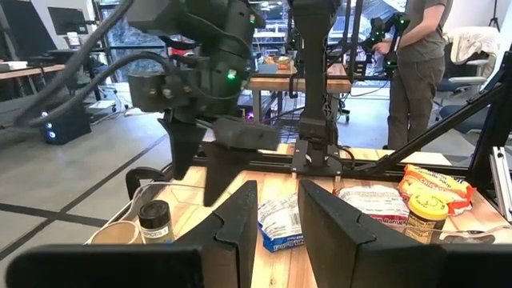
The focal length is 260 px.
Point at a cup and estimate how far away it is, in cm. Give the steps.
Location: (120, 232)
Edges: (96, 232), (140, 232)
Size in pixels = 140 - 96 = 44 px
Real size ≈ 5.7 cm
Distance from the camera = focal length × real size / size in pixels = 260 × 5.7 / 44 = 33.7 cm
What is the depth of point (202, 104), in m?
0.251
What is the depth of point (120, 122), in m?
3.827
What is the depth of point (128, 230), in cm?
33.3
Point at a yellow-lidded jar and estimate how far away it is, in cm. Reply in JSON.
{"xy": [427, 205], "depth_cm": 37.3}
